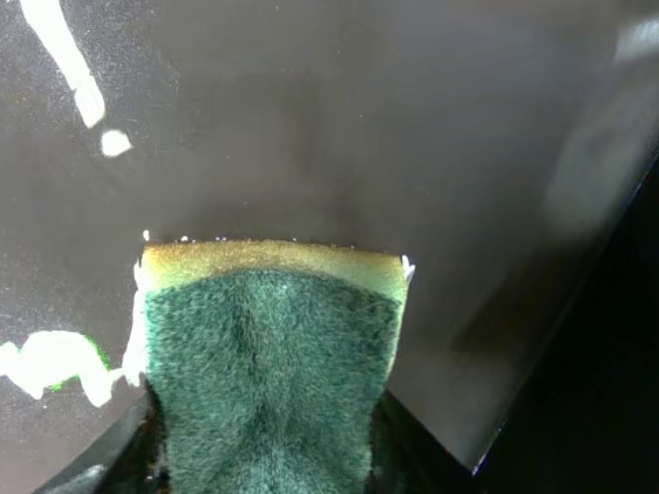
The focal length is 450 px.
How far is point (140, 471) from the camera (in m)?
0.073
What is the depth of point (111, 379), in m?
0.114
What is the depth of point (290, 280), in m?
0.082
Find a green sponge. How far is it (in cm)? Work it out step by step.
Location: (267, 314)
Endpoints: (146, 367), (389, 367)
Size in pixels = 389 - 146 = 243 px
Actual size: about 4.7 cm
Distance = focal length * actual size / size in pixels = 450 * 4.7 / 243 = 8.7 cm
